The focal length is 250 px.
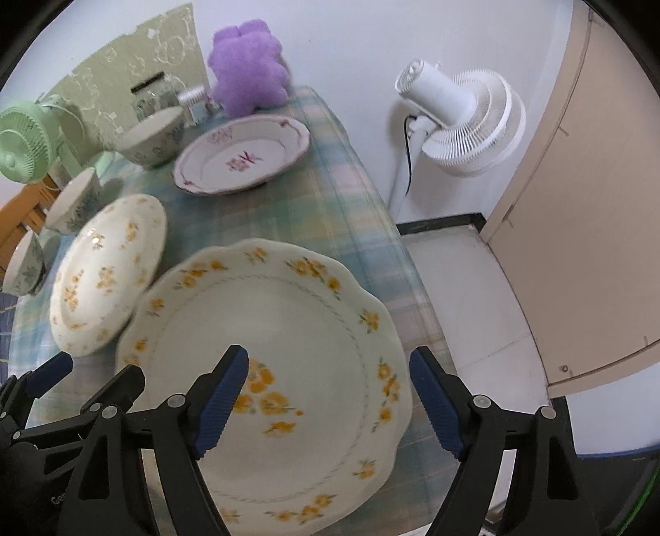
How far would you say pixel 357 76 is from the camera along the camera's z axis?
1.490 ft

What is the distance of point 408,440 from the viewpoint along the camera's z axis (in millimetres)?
149

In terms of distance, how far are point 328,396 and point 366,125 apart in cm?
67.1

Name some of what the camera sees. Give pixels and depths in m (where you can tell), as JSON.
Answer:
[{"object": "white fan", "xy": [458, 123], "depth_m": 0.399}, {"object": "round flowered plate", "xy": [107, 271]}]

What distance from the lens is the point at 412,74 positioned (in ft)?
1.129

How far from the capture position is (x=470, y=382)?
32.27 inches

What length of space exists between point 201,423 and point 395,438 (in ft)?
0.356

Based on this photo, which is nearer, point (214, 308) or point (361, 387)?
point (361, 387)

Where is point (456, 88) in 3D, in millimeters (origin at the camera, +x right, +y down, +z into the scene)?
(252, -384, 343)

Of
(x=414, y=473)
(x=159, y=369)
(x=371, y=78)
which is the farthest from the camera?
(x=371, y=78)

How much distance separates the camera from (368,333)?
16.2 centimetres

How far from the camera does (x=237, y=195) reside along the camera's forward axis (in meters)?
0.265

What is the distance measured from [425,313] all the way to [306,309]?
9.6cm

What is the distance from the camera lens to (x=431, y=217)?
3.461ft

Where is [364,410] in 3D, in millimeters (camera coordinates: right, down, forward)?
(23, 81, 146)

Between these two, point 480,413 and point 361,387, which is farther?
point 361,387

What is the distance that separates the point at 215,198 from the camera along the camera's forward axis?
10.47 inches

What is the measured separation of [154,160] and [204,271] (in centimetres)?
26.7
